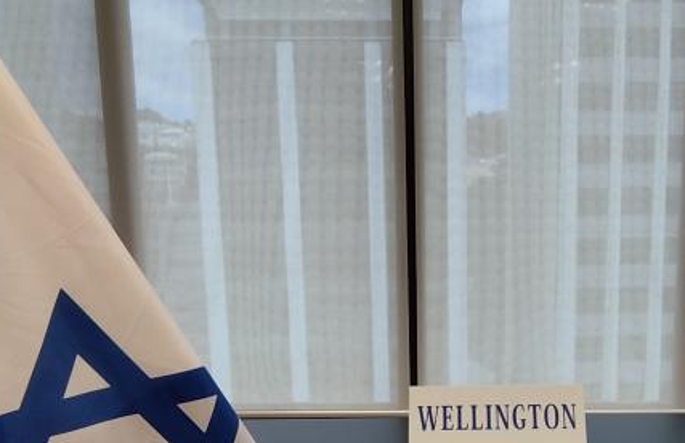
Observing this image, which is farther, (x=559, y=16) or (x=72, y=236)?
(x=559, y=16)

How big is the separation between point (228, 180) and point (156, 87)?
1.09 feet

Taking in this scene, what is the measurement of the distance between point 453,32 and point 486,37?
10cm

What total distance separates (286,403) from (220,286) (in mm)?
414

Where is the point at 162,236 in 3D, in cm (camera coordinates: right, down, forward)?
(-51, 5, 192)

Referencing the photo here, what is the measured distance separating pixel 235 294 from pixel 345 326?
13.7 inches

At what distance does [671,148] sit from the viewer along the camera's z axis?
1.63 meters

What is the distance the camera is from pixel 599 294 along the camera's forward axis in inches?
66.9

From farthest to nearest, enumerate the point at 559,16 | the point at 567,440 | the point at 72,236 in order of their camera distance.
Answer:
1. the point at 559,16
2. the point at 567,440
3. the point at 72,236

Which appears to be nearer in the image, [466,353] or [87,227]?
[87,227]

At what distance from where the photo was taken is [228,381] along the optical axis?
1.92 m

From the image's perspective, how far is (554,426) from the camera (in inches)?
45.6

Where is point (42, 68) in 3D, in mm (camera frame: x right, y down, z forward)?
(-820, -427, 1902)

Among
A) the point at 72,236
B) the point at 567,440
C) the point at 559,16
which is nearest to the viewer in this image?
the point at 72,236

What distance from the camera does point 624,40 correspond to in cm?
163

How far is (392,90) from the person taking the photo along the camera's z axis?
5.79 feet

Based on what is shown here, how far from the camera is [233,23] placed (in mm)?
1814

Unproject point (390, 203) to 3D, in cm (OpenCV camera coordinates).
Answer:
(16, -5, 180)

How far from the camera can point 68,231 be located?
707 mm

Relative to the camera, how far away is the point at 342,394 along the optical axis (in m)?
1.87

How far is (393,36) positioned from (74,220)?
1246 mm

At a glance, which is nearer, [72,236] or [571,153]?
[72,236]

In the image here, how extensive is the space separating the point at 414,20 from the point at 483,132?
37cm
